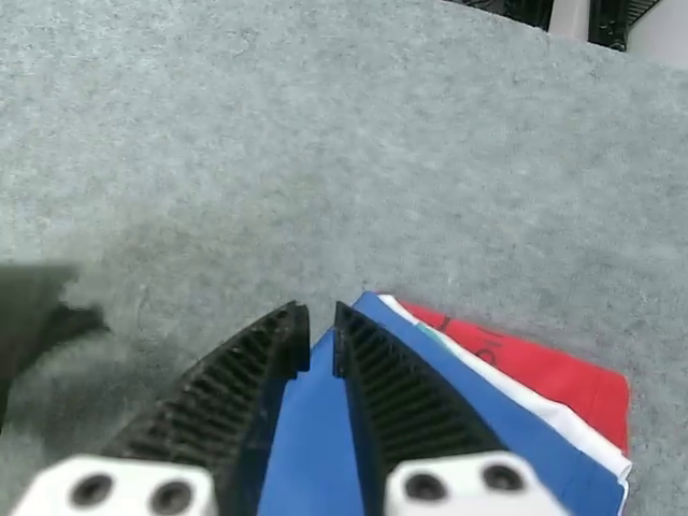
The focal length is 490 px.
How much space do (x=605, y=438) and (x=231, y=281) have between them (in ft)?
0.78

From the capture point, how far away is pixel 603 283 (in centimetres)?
32.5

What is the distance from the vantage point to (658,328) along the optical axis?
32.1 centimetres

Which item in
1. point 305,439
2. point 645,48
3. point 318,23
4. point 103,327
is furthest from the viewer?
point 645,48

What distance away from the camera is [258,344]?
11.5 centimetres

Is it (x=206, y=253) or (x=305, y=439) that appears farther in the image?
(x=206, y=253)

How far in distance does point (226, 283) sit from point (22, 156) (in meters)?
0.15

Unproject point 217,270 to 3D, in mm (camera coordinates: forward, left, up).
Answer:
(309, 76, -12)

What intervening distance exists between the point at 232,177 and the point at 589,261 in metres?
0.24

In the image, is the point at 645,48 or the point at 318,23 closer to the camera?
the point at 318,23

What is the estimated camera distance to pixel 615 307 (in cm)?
32.2

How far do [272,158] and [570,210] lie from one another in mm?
204

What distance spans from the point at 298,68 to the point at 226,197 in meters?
0.10

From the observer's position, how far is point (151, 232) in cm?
31.0

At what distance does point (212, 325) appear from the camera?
11.87 inches

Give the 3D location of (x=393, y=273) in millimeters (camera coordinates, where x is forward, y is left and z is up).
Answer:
(316, -36, -15)

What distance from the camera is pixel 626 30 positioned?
0.94 m

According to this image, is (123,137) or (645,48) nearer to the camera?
(123,137)

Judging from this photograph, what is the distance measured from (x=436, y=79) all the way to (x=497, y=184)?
0.283 ft

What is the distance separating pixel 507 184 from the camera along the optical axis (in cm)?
33.4

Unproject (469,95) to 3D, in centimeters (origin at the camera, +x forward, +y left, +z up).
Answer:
(34.6, -9.3, 11.0)

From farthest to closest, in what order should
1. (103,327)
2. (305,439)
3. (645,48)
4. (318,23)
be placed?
(645,48)
(318,23)
(103,327)
(305,439)

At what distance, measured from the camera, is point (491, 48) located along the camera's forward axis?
35.4cm
